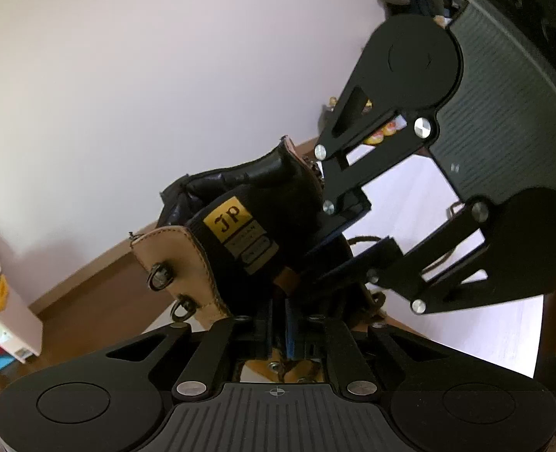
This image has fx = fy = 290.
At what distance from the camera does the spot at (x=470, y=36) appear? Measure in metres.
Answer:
0.066
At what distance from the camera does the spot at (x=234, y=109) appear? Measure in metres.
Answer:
1.505
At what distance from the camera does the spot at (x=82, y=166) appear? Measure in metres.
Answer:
1.136
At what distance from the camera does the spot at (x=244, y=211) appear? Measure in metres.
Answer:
0.144
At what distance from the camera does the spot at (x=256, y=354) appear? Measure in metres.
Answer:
0.092
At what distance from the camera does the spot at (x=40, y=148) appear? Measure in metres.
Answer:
0.952
